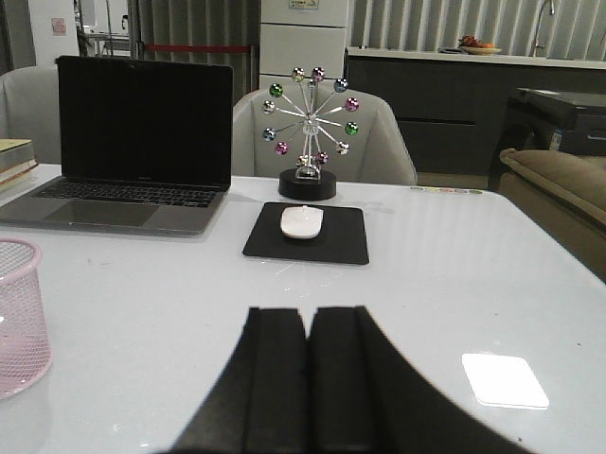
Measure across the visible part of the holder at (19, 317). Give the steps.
True span ≈ 11.6 cm
Edges: (25, 241), (25, 389)
Span in pixels = 389 − 241 = 148 px
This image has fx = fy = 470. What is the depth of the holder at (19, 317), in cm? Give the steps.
Distance = focal length × true span ÷ span in pixels = 470 × 11.6 ÷ 148 = 36.8 cm
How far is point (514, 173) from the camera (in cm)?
163.8
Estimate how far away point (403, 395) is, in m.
0.08
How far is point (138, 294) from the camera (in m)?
0.50
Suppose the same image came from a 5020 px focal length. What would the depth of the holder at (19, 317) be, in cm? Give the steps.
Distance = focal length × true span ÷ span in pixels = 5020 × 11.6 ÷ 148 = 393.5 cm
